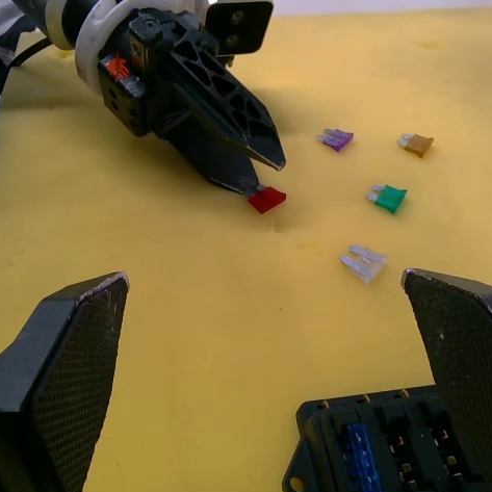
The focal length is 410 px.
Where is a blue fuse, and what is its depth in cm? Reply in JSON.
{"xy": [362, 465], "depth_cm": 11.7}
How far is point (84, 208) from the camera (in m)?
0.210
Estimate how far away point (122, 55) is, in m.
0.200
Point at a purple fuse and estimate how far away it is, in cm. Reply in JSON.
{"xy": [335, 137], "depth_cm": 25.5}
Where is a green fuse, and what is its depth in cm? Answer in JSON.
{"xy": [390, 197], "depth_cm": 22.3}
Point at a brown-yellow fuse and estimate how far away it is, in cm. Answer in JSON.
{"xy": [413, 143], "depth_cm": 25.3}
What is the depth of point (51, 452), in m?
0.061
